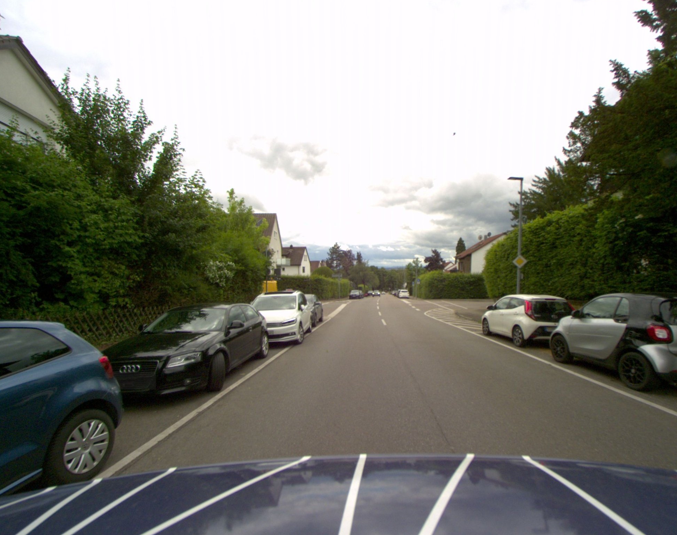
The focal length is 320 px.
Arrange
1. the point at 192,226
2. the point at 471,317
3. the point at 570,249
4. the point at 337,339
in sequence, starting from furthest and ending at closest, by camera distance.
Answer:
the point at 471,317
the point at 570,249
the point at 337,339
the point at 192,226

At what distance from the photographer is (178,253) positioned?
9.84 meters

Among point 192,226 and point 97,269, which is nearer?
point 97,269

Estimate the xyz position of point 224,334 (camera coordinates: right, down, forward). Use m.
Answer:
(-2.03, 1.23, 5.88)

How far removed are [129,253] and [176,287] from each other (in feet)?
7.27

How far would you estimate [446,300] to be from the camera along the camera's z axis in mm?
39461

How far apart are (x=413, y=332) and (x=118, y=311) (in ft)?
30.5

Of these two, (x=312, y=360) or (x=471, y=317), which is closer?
(x=312, y=360)

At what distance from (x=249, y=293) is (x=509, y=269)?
14393 mm

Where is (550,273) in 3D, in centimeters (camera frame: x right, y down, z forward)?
(961, 29, 1359)

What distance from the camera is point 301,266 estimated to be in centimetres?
7279

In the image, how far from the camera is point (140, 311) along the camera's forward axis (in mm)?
9358

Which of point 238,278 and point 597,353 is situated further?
point 238,278

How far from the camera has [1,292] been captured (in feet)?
18.9

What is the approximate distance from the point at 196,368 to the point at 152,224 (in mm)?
5478

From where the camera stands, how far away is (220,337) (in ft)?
22.4

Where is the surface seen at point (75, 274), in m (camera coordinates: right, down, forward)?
(-5.30, 0.19, 6.95)

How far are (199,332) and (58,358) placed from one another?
4.09 meters

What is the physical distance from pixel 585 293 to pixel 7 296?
53.0ft

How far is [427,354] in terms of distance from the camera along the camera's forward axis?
7.98 m

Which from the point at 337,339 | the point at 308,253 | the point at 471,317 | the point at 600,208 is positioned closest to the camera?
the point at 600,208

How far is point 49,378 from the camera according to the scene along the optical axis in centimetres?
278

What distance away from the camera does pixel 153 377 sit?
4379mm
